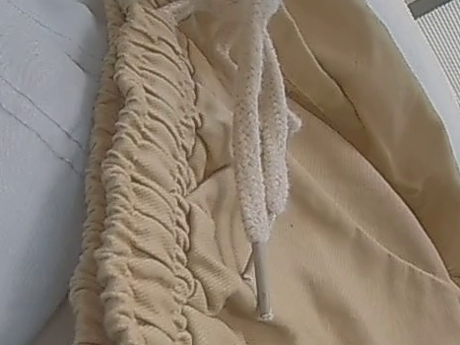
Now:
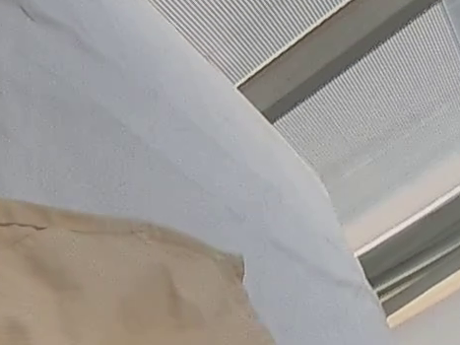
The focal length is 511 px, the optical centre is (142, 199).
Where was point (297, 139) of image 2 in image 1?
[430, 43]
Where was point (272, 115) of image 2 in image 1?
[412, 10]
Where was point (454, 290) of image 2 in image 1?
out of view
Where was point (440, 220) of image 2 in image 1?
out of view
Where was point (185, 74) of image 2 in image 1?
out of view
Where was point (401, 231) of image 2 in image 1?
out of view
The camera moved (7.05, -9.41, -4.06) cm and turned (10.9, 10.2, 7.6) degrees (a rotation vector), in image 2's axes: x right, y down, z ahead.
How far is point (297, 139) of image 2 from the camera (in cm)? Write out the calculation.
Match in image 1: (430, 43)
Lens distortion: too large to triangulate
Depth ~ 165.4 cm
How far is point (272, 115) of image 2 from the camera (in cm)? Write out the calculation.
Match in image 1: (412, 10)
Lens distortion: too large to triangulate
Depth ~ 152.0 cm
